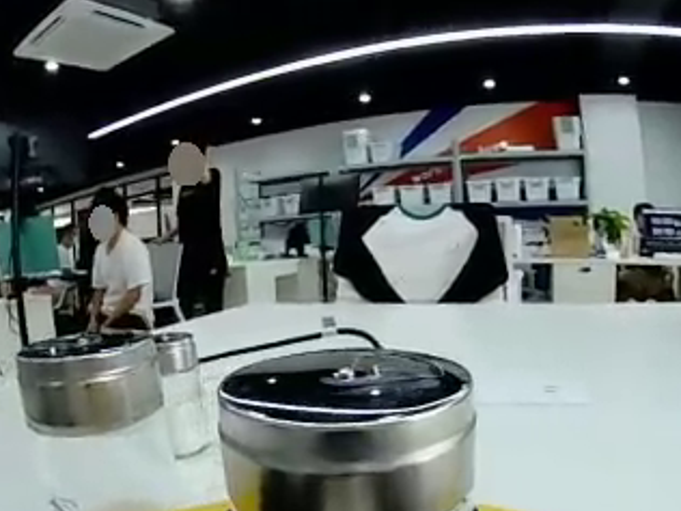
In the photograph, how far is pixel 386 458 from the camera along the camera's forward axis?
0.228ft

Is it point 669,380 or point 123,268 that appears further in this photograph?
point 123,268

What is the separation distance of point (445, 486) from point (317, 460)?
2.5 cm

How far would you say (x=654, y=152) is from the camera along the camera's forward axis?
4.154 m

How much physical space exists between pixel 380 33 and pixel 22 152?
131.15 inches

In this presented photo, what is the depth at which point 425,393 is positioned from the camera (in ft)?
0.264

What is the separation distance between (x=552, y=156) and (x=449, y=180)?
1.252 metres

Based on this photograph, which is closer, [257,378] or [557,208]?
[257,378]

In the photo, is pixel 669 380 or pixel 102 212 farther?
pixel 102 212

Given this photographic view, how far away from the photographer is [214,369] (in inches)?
21.41

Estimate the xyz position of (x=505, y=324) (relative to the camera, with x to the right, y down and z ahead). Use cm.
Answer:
(28.3, 11.5, 73.6)

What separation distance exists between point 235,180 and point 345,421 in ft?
20.657

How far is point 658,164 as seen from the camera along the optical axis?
13.561 feet

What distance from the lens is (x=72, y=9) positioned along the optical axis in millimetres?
2167

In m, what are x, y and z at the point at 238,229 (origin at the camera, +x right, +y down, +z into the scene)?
(-1.381, -0.363, 6.034)

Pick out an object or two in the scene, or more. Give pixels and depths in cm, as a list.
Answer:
- labelled bottle (91, 436): 11.8 cm

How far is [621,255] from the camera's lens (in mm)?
2394

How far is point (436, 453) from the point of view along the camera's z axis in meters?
0.073
